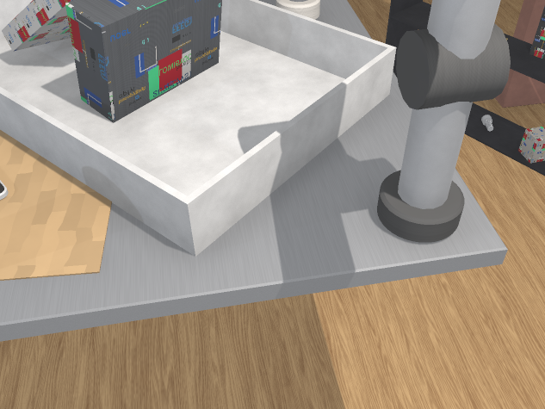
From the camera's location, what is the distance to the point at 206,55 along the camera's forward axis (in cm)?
84.9

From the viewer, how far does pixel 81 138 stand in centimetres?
62.5

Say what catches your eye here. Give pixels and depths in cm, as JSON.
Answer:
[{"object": "box", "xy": [145, 35], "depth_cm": 72.4}]

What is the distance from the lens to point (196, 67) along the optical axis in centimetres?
84.8

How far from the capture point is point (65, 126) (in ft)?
2.10

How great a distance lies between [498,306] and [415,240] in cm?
82.9

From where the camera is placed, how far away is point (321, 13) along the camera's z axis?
1021 mm

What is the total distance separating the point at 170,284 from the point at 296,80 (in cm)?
40.7

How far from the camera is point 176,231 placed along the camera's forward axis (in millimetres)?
592

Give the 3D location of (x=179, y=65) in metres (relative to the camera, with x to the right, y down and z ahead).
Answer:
(-0.133, -0.198, 0.813)

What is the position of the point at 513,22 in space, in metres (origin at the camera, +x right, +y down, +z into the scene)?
(1.032, -0.778, 2.383)

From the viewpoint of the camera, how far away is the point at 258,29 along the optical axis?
907 millimetres

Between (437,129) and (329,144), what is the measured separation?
0.22 m

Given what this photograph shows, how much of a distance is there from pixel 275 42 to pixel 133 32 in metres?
0.27

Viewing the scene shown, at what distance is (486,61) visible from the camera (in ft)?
1.56
